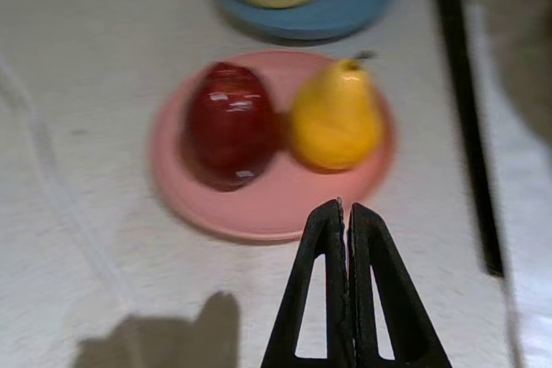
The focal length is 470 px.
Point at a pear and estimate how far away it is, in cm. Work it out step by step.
Location: (336, 117)
Edges: (291, 125), (378, 106)
Apparent span = √((378 - 291)² + (125 - 106)²) = 89 px
True span ≈ 6.4 cm
Depth = focal length × true span / apparent span = 470 × 6.4 / 89 = 33.8 cm
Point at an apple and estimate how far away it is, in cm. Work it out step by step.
Location: (230, 119)
Edges: (205, 74), (255, 176)
Apparent span = √((255 - 205)² + (176 - 74)²) = 114 px
True span ≈ 7.7 cm
Depth = focal length × true span / apparent span = 470 × 7.7 / 114 = 31.7 cm
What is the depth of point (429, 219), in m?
0.340
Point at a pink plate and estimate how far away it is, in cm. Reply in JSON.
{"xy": [259, 212], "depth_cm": 34.1}
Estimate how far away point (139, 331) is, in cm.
30.0
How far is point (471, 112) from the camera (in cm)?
39.2
